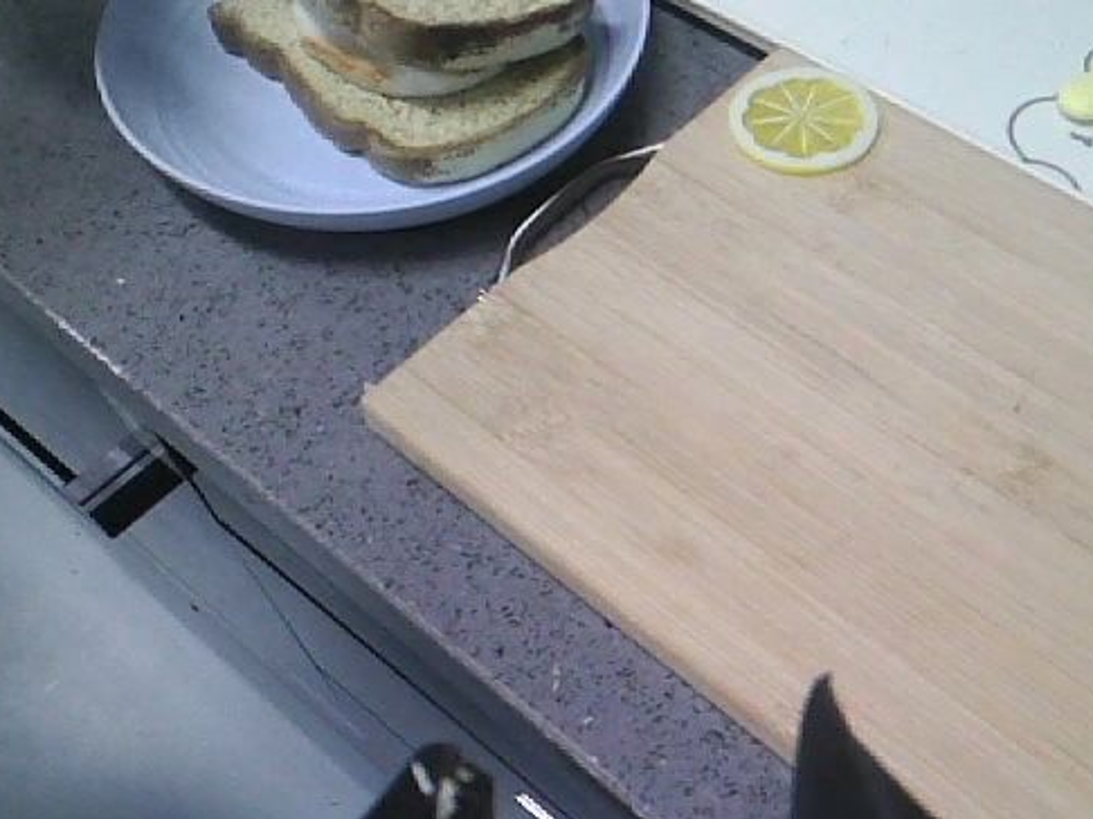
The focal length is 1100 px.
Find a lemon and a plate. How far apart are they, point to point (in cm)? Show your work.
Lemon: at (808, 122), depth ≈ 43.3 cm
Plate: at (219, 124), depth ≈ 46.4 cm
Offset in the image plane ≈ 24.0 cm
Depth offset = 46.4 - 43.3 = 3.1 cm
Total distance = √(offset in the image plane² + depth offset²) = √(24.0² + 3.1²) = 24.2 cm
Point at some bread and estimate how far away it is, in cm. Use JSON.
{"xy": [457, 136], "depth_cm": 43.1}
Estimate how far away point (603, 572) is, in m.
0.34
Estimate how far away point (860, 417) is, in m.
0.37
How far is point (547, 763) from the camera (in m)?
0.36
